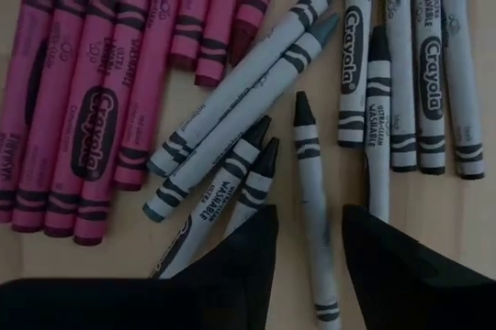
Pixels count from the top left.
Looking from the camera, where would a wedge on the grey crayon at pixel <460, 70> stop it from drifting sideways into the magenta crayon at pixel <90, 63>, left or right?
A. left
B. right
A
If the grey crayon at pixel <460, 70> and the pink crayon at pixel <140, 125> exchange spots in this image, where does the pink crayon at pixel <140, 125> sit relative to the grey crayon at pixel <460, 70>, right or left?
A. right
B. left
A
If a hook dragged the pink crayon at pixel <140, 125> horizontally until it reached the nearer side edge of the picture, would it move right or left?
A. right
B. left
B
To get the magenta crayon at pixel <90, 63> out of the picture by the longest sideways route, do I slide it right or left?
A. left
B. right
B
